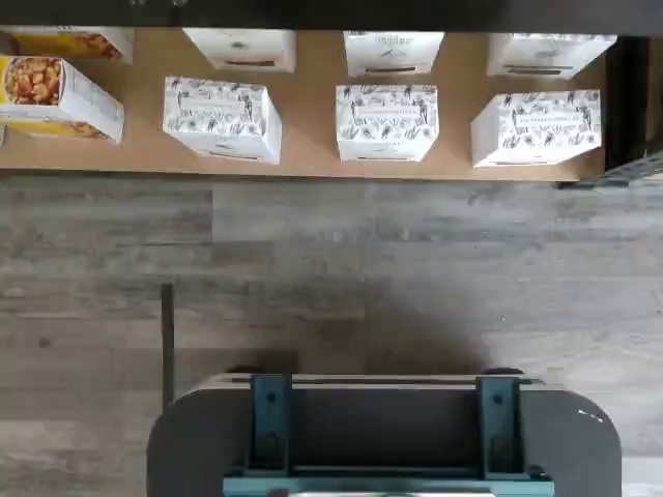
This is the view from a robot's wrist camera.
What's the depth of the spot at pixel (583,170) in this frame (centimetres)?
about 91.1 centimetres

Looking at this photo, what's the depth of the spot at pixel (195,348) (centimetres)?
about 100.9 centimetres

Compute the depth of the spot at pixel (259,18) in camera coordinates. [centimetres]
about 33.4 centimetres

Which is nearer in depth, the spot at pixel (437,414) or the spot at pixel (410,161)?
the spot at pixel (437,414)

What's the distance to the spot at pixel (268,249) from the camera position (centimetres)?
about 100.2 centimetres

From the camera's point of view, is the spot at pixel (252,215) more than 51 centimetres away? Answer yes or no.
yes

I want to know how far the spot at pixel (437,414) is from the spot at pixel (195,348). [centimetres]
about 47.4 centimetres

